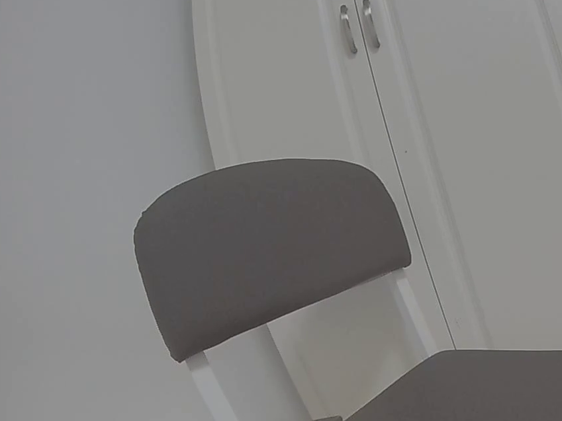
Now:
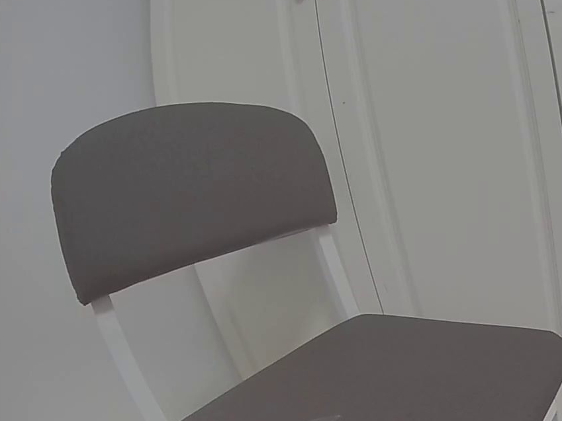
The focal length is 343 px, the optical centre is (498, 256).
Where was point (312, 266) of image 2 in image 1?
[388, 308]
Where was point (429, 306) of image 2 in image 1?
[500, 338]
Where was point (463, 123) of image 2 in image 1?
[520, 163]
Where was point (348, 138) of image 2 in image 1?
[413, 185]
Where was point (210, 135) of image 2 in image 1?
[290, 191]
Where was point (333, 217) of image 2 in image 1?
[407, 261]
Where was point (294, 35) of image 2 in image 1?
[350, 89]
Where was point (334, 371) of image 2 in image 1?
[436, 407]
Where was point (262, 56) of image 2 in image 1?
[320, 111]
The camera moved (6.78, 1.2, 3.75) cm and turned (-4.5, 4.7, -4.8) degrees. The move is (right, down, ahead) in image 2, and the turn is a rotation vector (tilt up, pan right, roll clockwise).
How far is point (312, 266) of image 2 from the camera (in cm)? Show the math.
Match in image 1: (388, 308)
Lens distortion: too large to triangulate
Estimated depth ~ 60.9 cm
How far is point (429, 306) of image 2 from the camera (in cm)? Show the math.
Match in image 1: (500, 338)
Lens distortion: small
Without the rotation = (500, 338) rotated by (4.5, -4.7, 4.8) degrees = (466, 309)
Disparity in x = 466 - 429 = 37 px
Pixels from centre = 466 - 498 = -32 px
Depth = (focal length * move right - pixels from centre * move ahead) / disparity = (343 * 6.78 - (-32) * 3.75) / 37 = (2325.54 - (-120)) / 37 = 2445.54 / 37 = 66.1 cm
